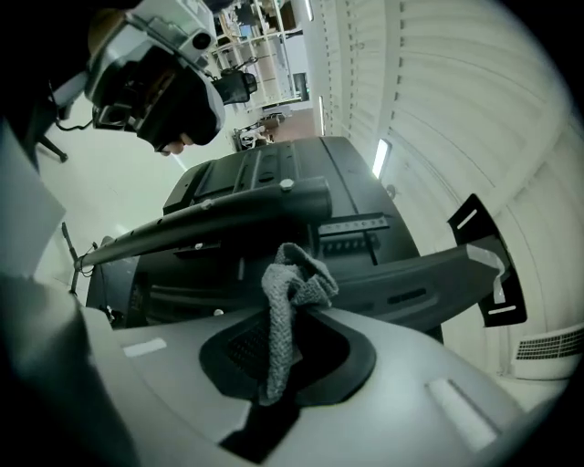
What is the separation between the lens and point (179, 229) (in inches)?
5.61

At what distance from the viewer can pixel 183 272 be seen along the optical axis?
0.221 meters

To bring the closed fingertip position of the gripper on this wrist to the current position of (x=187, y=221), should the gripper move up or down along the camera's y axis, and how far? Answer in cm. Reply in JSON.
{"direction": "up", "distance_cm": 6.7}

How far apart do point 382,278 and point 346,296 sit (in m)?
0.040

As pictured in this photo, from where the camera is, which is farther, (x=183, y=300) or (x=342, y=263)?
(x=342, y=263)

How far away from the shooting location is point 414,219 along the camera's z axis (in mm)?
1437

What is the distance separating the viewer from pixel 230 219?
0.454 feet

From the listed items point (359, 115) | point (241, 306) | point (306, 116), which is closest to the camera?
point (241, 306)

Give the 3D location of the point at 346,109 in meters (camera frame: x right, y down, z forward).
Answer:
(1.232, -2.844, 2.426)

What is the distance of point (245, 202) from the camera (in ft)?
0.444

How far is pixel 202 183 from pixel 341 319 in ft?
1.853

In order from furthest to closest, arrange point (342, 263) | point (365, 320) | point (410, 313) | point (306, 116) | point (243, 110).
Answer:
point (306, 116), point (243, 110), point (342, 263), point (410, 313), point (365, 320)

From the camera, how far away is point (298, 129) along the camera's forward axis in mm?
4351

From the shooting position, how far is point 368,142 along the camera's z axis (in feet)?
6.953

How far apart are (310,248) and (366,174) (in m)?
0.329

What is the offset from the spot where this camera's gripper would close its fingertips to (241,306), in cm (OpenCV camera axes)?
(-4.7, 2.5, 2.5)

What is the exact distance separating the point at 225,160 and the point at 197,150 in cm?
214.2

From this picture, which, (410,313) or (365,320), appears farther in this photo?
(410,313)

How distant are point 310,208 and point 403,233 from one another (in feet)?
0.841

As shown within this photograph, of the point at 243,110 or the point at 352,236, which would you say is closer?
the point at 352,236

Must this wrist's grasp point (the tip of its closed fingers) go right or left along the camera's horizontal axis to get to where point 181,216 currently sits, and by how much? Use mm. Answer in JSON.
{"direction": "left", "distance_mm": 131}

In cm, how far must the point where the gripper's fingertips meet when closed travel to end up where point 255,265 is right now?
5.8

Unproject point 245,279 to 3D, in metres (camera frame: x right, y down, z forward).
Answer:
(-0.053, 0.051, 0.143)

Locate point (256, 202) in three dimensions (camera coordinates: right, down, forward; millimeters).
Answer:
(-36, -31, 134)

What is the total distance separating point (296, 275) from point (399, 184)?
2300 millimetres

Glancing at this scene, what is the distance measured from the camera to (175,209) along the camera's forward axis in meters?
0.357

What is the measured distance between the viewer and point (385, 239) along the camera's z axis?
9.43 inches
